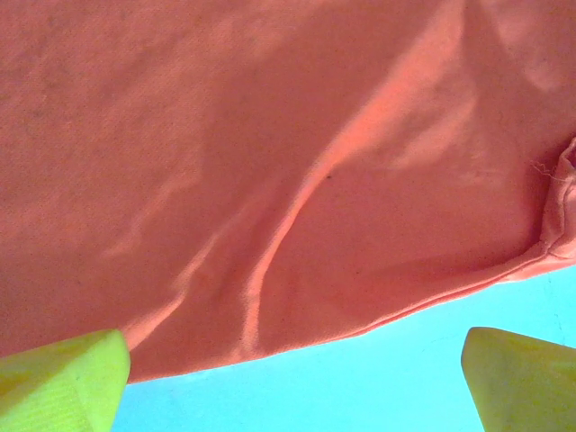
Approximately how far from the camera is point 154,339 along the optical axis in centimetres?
18.7

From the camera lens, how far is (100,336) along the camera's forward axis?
0.284ft

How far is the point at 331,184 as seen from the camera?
200mm

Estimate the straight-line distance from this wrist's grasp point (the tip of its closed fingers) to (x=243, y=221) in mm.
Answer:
107

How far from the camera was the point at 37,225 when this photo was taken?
0.569ft

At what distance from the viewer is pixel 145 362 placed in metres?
0.186

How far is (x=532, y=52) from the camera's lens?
22.1 centimetres

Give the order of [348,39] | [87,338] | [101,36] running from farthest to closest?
[348,39] → [101,36] → [87,338]

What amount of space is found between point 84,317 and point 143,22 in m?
0.153

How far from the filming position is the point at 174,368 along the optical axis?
189mm

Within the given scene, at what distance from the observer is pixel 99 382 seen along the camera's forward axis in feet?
0.271

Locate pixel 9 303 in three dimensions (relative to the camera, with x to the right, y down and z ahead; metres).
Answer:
(-0.138, 0.044, 0.173)

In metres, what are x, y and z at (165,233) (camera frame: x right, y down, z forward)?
(-0.065, 0.009, 0.185)

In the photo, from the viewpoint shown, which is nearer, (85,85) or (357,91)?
(85,85)

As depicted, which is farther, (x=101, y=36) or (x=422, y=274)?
(x=422, y=274)

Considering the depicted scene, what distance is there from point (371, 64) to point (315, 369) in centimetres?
18.0

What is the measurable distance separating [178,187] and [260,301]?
76 millimetres

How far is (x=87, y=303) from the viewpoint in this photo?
0.180 meters

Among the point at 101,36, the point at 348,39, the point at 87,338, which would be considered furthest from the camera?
the point at 348,39

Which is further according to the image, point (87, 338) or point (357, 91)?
point (357, 91)

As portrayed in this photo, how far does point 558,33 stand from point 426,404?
25.2 cm

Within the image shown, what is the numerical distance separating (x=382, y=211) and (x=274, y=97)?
90mm

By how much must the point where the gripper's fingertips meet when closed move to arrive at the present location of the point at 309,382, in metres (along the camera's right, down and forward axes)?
(0.011, 0.064, 0.116)

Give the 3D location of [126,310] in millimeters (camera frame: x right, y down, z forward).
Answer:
(-85, 50, 184)

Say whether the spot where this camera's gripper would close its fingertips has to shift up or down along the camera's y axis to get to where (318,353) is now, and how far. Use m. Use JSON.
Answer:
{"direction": "down", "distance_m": 0.047}

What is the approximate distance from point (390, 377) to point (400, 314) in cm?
4.4

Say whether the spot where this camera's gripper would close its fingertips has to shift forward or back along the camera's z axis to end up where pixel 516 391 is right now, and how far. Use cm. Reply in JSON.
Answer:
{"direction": "back", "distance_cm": 2.0}
